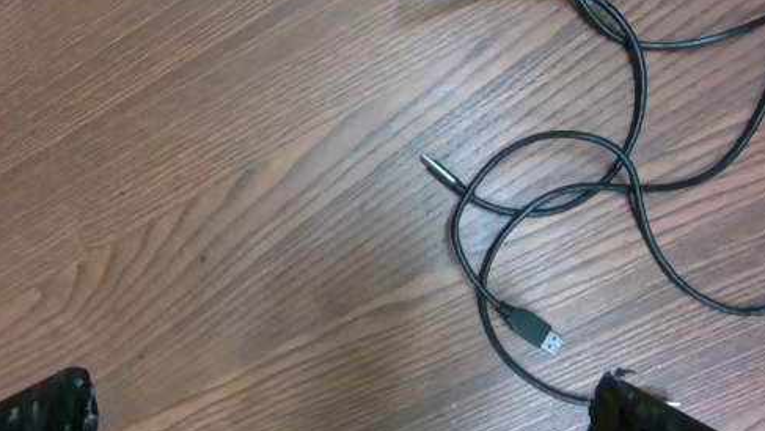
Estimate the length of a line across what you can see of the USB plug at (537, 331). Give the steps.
True size: about 4.4 cm
Edge pixels: (501, 307), (560, 347)
Apparent size = sqrt((560 - 501)^2 + (347 - 307)^2) = 71 px
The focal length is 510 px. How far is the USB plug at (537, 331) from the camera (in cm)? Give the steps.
Depth = focal length * true size / apparent size = 510 * 4.4 / 71 = 31.6 cm
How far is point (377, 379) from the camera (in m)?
0.341
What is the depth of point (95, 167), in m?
0.375
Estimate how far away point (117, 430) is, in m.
0.365
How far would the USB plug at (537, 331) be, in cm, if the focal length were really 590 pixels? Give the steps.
Depth = focal length * true size / apparent size = 590 * 4.4 / 71 = 36.6 cm
